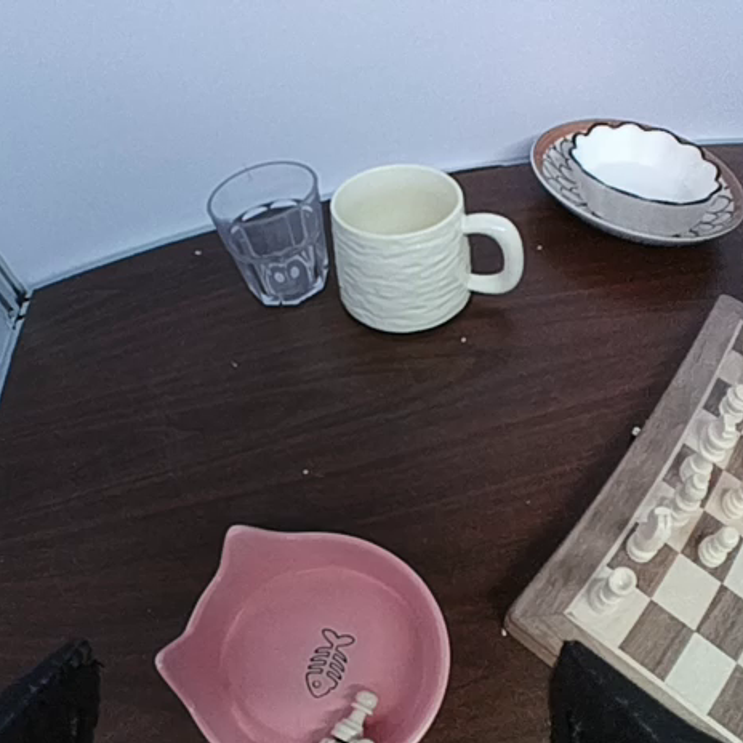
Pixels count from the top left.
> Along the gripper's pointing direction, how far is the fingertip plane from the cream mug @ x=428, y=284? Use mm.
283 millimeters.
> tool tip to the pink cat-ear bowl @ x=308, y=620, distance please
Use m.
0.187 meters.
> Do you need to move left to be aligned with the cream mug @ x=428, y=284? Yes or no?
No.
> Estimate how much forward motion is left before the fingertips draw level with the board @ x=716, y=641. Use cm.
7.0 centimeters.
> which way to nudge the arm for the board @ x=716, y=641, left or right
Right.
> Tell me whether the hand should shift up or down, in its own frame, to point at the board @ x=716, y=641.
Down.
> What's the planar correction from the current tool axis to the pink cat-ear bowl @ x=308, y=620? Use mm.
9 millimeters left and 130 millimeters down.
